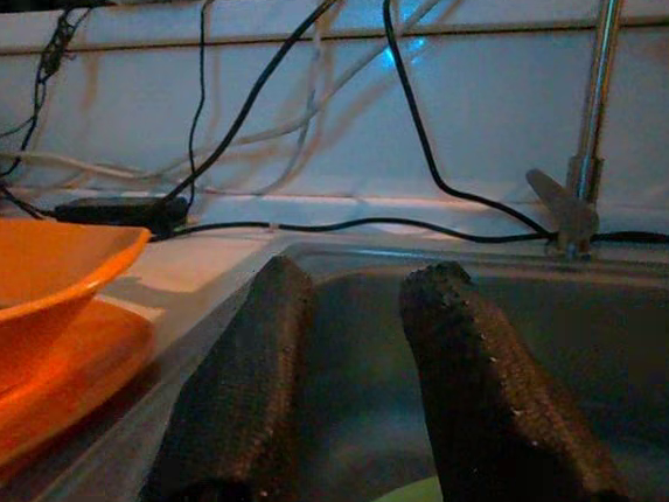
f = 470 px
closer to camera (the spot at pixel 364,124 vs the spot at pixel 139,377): spot at pixel 139,377
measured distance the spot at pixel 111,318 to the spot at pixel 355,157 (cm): 29.0
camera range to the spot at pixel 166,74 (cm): 48.5
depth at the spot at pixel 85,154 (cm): 53.9
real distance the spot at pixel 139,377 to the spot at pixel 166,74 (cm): 36.8
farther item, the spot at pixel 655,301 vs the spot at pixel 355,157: spot at pixel 355,157
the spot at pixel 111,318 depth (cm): 27.1
